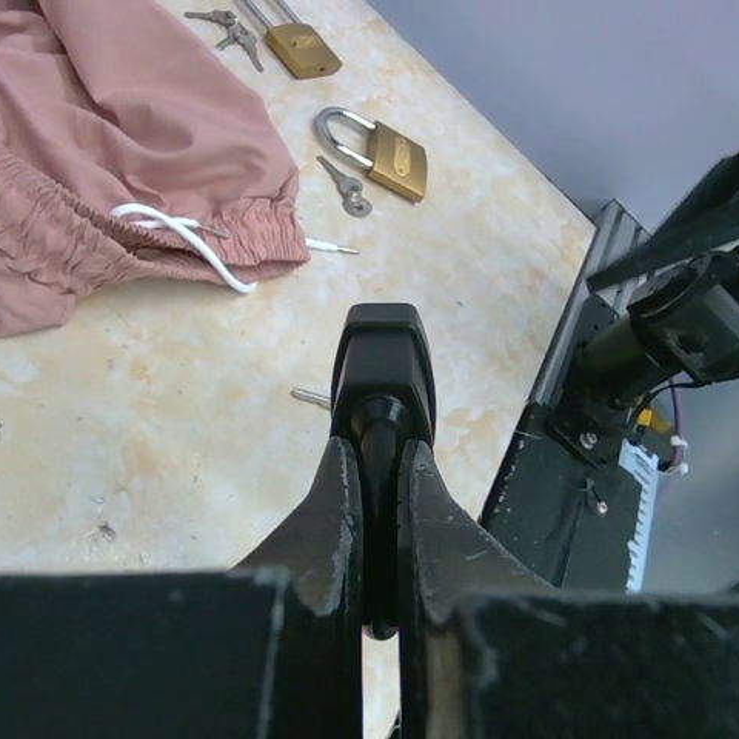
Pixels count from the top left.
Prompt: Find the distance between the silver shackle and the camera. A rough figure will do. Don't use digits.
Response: five hundred forty-six millimetres

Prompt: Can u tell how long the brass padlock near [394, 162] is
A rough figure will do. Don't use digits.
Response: one hundred two millimetres

